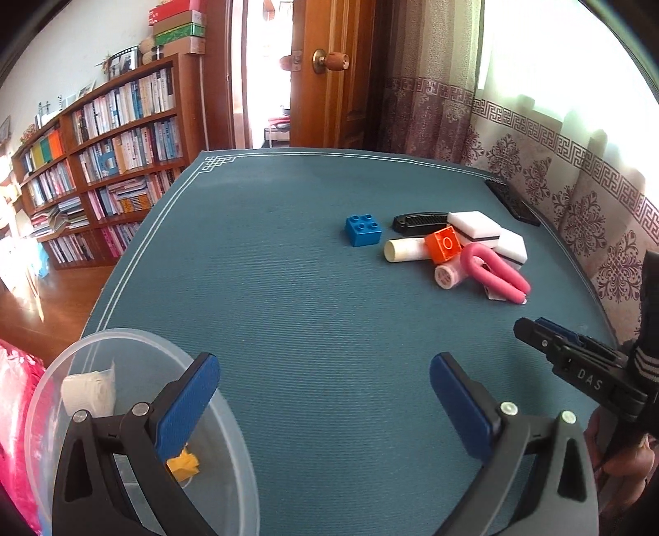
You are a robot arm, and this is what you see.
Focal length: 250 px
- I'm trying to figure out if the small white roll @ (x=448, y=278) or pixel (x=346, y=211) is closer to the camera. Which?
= small white roll @ (x=448, y=278)
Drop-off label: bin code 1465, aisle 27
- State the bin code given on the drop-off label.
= The bin code is 1465.
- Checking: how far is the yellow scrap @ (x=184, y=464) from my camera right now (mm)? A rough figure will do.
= 103
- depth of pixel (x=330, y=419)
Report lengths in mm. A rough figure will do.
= 157
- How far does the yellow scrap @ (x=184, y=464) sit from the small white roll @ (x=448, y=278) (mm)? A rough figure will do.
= 270
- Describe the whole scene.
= A table with a teal covering holds a small cluster of mixed items, with a clear plastic tub in front of it and dark gripper jaws at the bottom of the view. Behind it are a full bookshelf, an open wooden door and a bright window with patterned curtains.
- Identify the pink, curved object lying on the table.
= It is a smooth pink loop bent into a narrow U shape.
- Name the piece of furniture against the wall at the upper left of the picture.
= A wooden bookshelf
